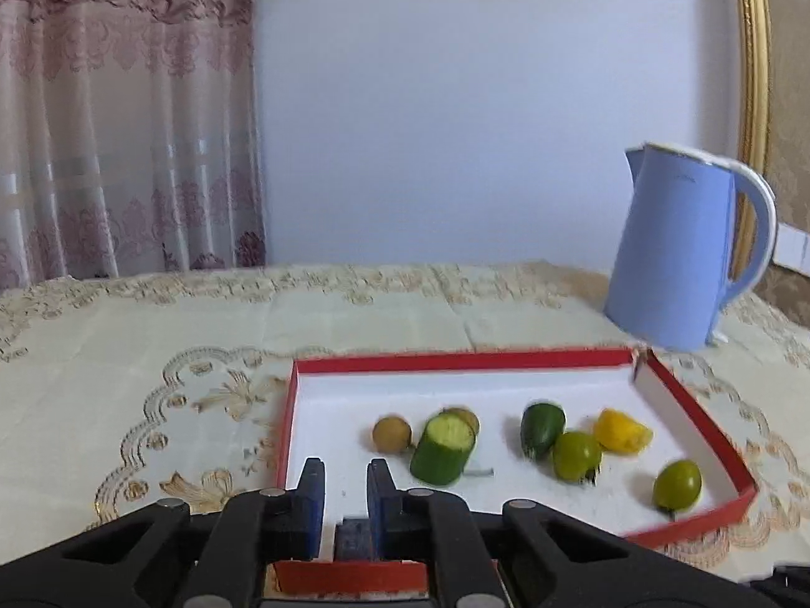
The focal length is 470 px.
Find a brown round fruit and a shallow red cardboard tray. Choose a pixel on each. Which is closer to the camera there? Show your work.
Brown round fruit: pixel (392, 434), depth ~ 29.8 cm
Shallow red cardboard tray: pixel (298, 577), depth ~ 20.7 cm
Compare the depths: 20.7 < 29.8
Answer: shallow red cardboard tray
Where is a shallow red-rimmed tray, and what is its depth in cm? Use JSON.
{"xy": [336, 397], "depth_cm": 36.2}
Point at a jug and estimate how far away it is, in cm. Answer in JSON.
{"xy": [668, 287], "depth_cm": 43.4}
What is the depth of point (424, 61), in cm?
99.4
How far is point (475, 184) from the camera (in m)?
1.114
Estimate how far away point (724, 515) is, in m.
0.213
